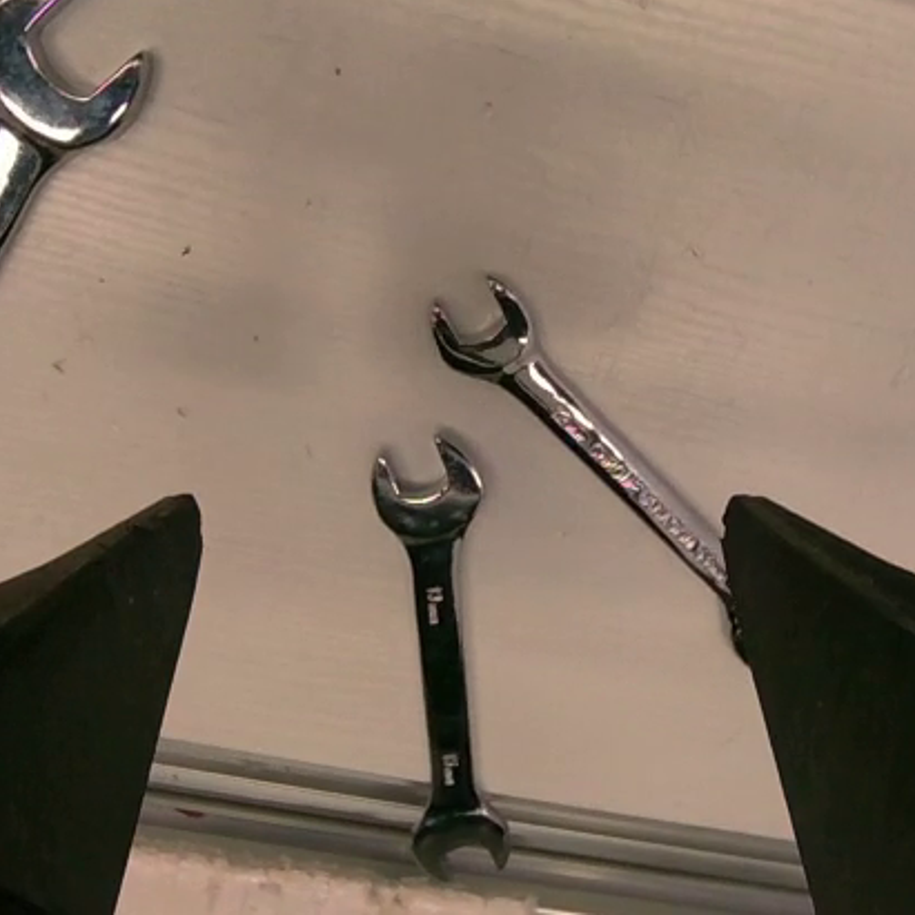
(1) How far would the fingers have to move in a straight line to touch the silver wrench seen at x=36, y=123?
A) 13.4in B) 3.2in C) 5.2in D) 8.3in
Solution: C)
